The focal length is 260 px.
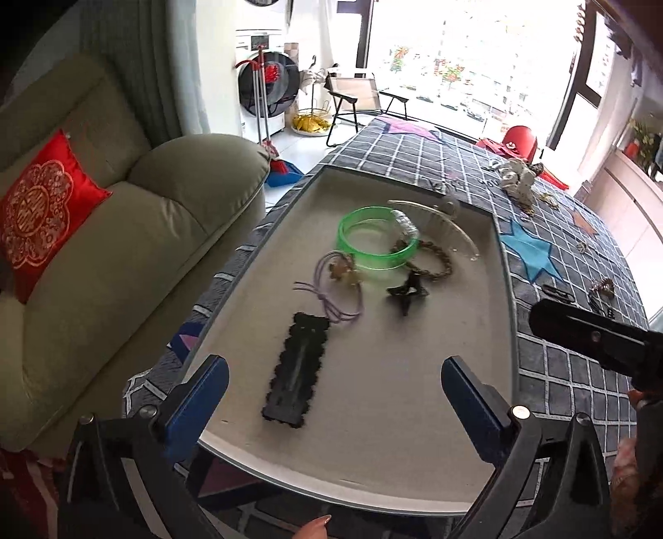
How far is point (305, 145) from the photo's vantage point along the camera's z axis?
1.637 metres

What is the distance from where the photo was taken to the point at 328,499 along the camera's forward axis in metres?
0.096

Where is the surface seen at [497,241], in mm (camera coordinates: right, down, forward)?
(170, -44, 226)

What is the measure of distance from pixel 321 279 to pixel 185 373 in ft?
0.426

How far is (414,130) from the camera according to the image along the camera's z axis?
0.509 meters

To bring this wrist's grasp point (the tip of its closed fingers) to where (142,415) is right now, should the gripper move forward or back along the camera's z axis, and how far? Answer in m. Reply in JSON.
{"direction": "back", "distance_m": 0.073}

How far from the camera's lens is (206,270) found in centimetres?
47.8

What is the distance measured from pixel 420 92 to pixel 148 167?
207.9 cm

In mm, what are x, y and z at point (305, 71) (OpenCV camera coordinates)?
(-206, -1501, 1344)

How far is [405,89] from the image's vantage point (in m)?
1.634

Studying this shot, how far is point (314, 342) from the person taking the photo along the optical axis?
6.90 inches

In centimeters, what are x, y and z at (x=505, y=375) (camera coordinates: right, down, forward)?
(12.5, 6.7, 14.8)

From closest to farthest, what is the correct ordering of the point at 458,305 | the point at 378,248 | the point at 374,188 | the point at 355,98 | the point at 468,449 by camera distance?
1. the point at 468,449
2. the point at 458,305
3. the point at 378,248
4. the point at 374,188
5. the point at 355,98

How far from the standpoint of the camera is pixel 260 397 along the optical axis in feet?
0.498

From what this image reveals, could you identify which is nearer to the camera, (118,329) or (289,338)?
(289,338)

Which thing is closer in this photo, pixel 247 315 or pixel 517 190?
pixel 247 315

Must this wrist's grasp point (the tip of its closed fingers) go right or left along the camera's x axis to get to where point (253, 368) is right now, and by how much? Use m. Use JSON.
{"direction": "left", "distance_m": 0.055}

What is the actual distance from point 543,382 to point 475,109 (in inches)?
89.16

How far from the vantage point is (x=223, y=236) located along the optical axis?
1.624 feet

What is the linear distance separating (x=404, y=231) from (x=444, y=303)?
3.03 inches

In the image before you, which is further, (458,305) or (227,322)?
(458,305)

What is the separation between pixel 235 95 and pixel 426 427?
1.268 m

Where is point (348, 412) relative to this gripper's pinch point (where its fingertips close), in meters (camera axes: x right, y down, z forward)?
(0.010, 0.048, 0.021)

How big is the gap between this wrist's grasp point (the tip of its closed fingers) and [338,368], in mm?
45

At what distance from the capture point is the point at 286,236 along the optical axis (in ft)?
0.745

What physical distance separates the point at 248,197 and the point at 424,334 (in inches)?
17.43

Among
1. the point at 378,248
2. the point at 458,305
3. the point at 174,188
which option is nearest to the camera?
the point at 458,305
